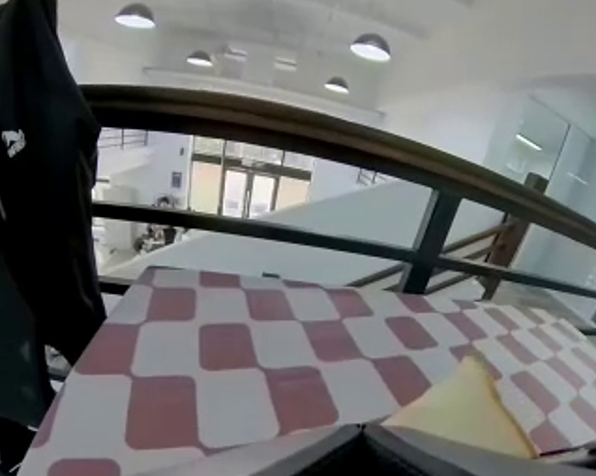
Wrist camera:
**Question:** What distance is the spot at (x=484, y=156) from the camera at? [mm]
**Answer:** ~2768 mm.

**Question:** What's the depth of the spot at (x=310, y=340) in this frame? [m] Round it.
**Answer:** ~0.35 m.

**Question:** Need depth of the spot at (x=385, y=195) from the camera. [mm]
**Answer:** ~2001 mm.

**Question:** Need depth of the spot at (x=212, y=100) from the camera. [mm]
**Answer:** ~479 mm.

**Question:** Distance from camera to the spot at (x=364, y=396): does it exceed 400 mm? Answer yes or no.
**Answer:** No.

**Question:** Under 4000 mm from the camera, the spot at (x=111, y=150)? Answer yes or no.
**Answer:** No.

